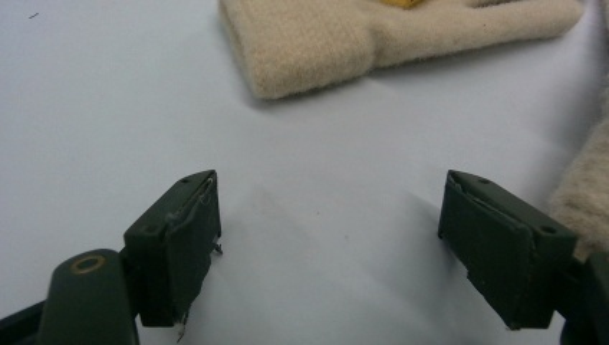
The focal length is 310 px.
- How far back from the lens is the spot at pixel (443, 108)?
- 5.2 inches.
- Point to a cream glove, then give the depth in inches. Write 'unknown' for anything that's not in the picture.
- (316, 43), 4.8 inches
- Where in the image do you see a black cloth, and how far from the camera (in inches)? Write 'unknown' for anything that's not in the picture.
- unknown
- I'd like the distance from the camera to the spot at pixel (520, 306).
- 2.5 inches.
